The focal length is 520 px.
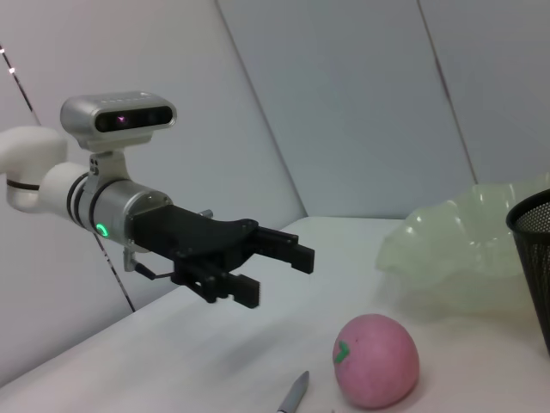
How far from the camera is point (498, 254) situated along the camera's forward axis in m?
0.529

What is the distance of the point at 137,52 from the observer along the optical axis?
0.857m

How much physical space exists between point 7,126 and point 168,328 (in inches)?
14.91

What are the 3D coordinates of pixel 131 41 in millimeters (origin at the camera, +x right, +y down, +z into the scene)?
(-242, -270, 852)

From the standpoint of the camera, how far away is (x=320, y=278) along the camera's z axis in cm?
66.9

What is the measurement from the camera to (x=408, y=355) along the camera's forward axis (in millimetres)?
376

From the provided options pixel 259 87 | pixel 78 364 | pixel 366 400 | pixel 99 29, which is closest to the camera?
pixel 366 400

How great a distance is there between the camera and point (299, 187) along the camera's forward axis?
1003 mm

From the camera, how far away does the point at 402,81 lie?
25.97 inches

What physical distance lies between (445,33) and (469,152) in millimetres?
141

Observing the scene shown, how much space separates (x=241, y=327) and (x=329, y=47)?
40.9cm

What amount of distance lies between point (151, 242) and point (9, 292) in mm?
463

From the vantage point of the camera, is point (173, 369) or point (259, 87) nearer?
point (173, 369)

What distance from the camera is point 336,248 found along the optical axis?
0.756 metres

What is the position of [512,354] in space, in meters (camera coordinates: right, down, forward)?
(0.170, 0.108, 0.385)

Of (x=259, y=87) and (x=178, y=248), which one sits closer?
(x=178, y=248)

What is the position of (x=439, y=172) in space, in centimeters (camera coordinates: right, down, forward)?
(20.5, -4.6, 67.7)

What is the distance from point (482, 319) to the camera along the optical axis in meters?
0.442

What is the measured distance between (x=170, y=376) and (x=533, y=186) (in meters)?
0.436

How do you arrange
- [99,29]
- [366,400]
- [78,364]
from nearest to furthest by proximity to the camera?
[366,400] < [78,364] < [99,29]

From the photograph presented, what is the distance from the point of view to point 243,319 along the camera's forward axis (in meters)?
0.642

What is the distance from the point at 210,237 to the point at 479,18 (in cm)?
36.0

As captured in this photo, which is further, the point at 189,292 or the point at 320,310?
the point at 189,292
